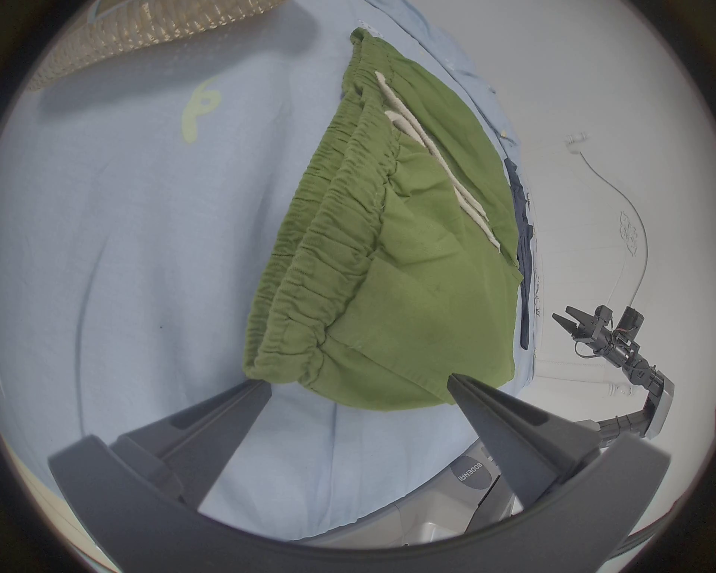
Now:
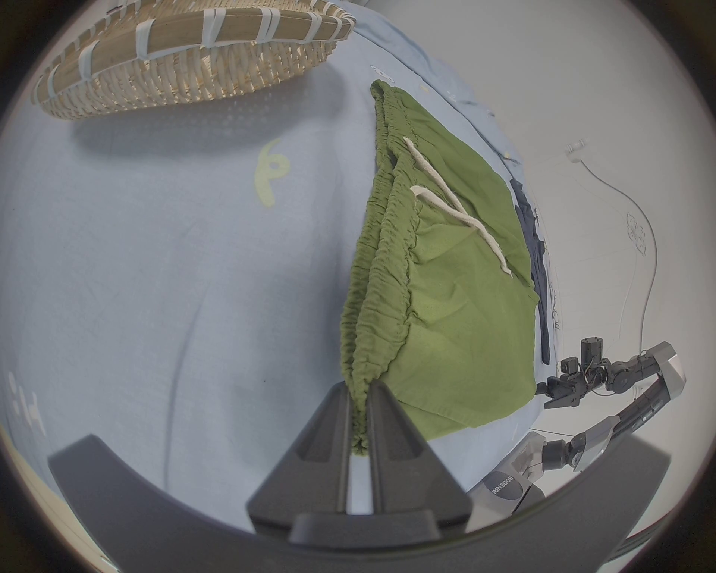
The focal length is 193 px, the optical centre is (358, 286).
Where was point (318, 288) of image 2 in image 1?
[231, 225]
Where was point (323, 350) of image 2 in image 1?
[230, 300]
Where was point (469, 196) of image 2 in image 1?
[453, 150]
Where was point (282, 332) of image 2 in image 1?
[182, 274]
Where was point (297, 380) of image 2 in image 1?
[197, 333]
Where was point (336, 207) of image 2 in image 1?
[271, 139]
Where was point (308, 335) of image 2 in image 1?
[213, 279]
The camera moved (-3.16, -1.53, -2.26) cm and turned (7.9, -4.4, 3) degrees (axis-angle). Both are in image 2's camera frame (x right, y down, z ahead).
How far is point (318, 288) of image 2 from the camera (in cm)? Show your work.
Same point in image 1: (231, 225)
Lens distortion: too large to triangulate
Estimated depth ≈ 10.7 cm
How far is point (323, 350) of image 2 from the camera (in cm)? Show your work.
Same point in image 1: (230, 300)
Lens distortion: too large to triangulate
Estimated depth ≈ 10.2 cm
